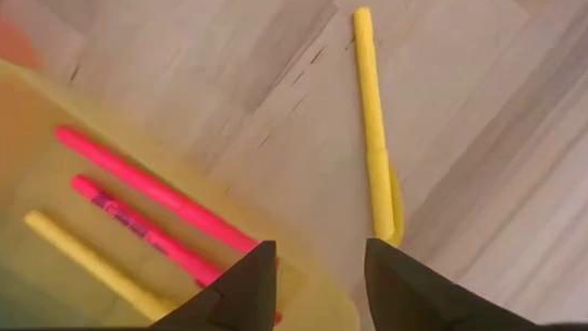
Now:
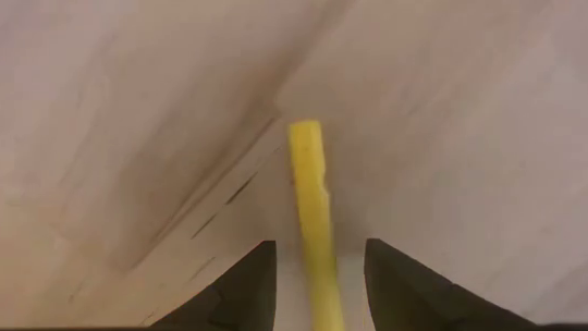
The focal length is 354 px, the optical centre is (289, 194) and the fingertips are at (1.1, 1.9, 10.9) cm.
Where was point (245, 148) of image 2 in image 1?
[320, 29]
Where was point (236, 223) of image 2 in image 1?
[316, 77]
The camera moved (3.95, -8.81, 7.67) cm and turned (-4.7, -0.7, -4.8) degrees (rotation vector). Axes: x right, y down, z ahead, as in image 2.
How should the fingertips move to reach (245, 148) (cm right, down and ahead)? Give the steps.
In image 1: (320, 29)
Lens distortion: small
Corrected for the turn = (320, 29) rotated by (4.7, 0.7, 4.8) degrees = (341, -5)
Parallax in y = -5 − 148 = -153 px
Pixels from centre = -5 − 194 = -199 px
Depth = (focal length × move down − pixels from centre × move ahead) / parallax = (354 × (-8.81) − (-199) × 7.67) / (-153) = (-3118.74 − (-1526.33)) / (-153) = -1592.41 / (-153) = 10.4 cm
Right of the camera = (x − centre x) × depth / focal length = (245 − 289) × 10.4 / 354 = -1.3 cm
Down from the camera = (y − centre y) × depth / focal length = (148 − 194) × 10.4 / 354 = -1.4 cm
From the fingertips = (right, down, depth) − fingertips = (-1.3, -1.4, 10.4) − (1.1, 1.9, 10.9) = (-2.4, -3.3, -0.5) cm
Would closing now pinch that exact spot? no
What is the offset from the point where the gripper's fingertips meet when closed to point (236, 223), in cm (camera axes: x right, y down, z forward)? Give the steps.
In image 1: (316, 77)
Lens distortion: small
Corrected for the turn = (316, 77) rotated by (4.7, 0.7, 4.8) degrees = (333, 47)
Parallax in y = 47 − 223 = -176 px
Pixels from centre = 47 − 194 = -147 px
Depth = (focal length × move down − pixels from centre × move ahead) / parallax = (354 × (-8.81) − (-147) × 7.67) / (-176) = (-3118.74 − (-1127.49)) / (-176) = -1991.25 / (-176) = 11.3 cm
Right of the camera = (x − centre x) × depth / focal length = (236 − 289) × 11.3 / 354 = -1.7 cm
Down from the camera = (y − centre y) × depth / focal length = (223 − 194) × 11.3 / 354 = 0.9 cm
From the fingertips = (right, down, depth) − fingertips = (-1.7, 0.9, 11.3) − (1.1, 1.9, 10.9) = (-2.8, -1.0, 0.4) cm
Would closing now pinch that exact spot? maybe
